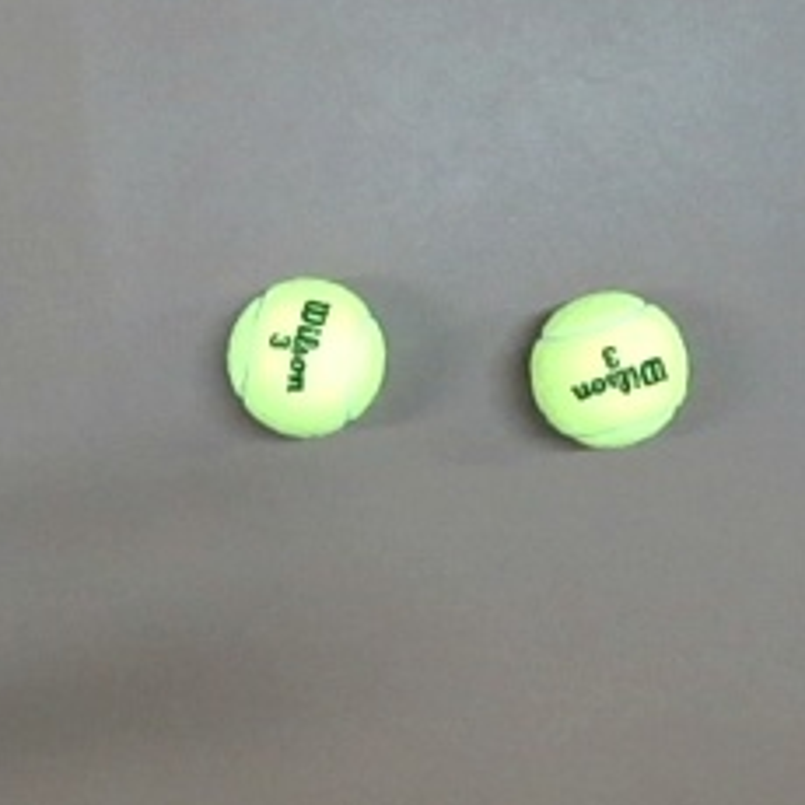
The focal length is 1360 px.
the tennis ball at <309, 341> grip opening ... 6.6 centimetres
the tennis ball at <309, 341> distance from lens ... 56.7 centimetres
